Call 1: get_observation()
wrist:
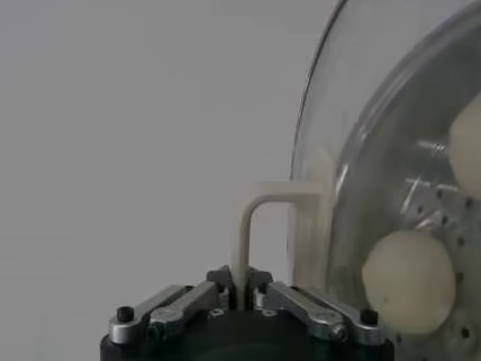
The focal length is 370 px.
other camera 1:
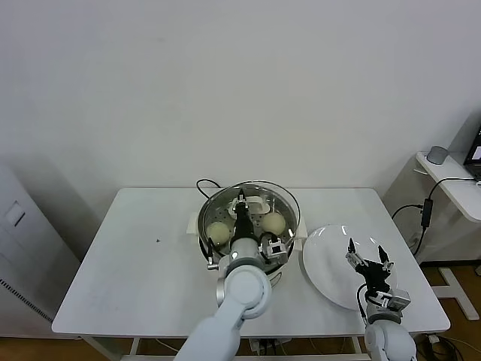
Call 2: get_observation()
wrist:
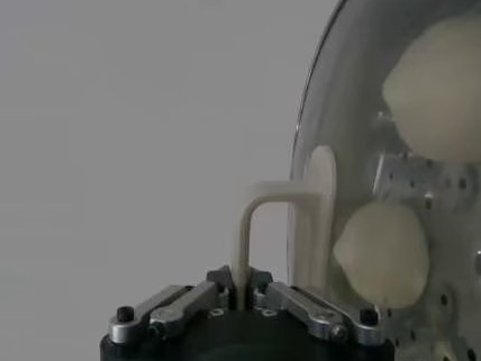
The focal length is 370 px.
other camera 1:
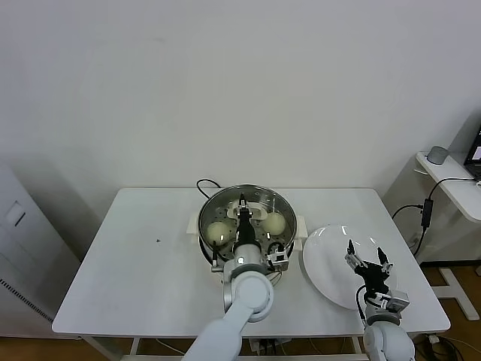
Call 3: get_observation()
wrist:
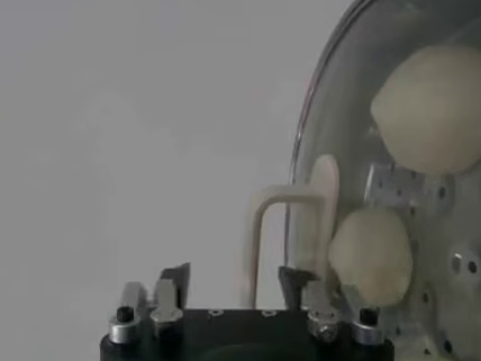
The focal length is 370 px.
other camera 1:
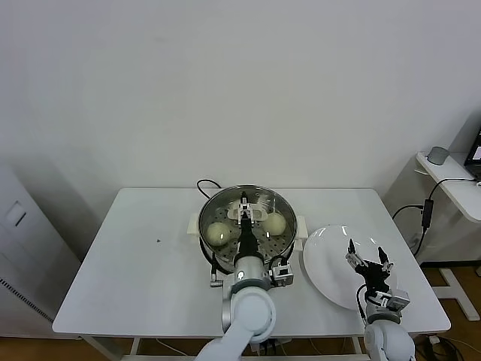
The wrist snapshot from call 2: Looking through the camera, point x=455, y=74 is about 0.187 m away.
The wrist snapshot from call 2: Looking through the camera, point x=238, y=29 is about 0.479 m away.
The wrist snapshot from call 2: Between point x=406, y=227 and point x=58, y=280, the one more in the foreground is point x=406, y=227.
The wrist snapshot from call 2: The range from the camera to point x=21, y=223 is 0.480 m.
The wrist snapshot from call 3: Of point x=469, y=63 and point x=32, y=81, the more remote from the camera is point x=32, y=81.
